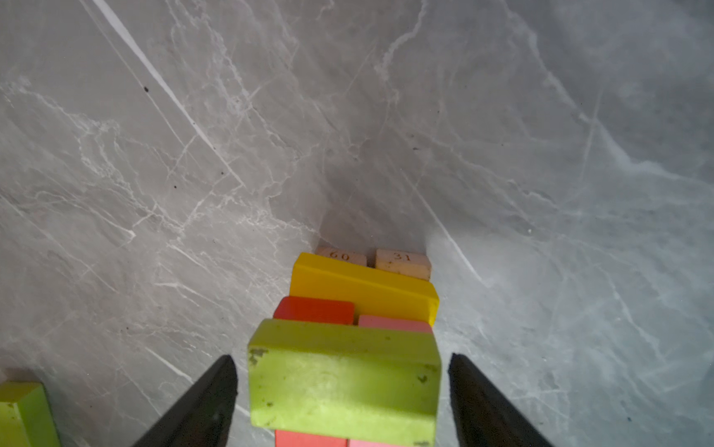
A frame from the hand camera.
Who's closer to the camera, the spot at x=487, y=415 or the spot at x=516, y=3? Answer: the spot at x=487, y=415
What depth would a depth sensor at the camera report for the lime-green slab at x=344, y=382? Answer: 8.9 cm
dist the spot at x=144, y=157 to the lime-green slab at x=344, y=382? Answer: 13.9 cm
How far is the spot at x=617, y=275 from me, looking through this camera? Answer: 13.8 cm
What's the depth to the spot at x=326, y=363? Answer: 8.8 cm
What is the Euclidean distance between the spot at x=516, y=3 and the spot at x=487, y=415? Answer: 13.8 cm
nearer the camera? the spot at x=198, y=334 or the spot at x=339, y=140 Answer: the spot at x=339, y=140
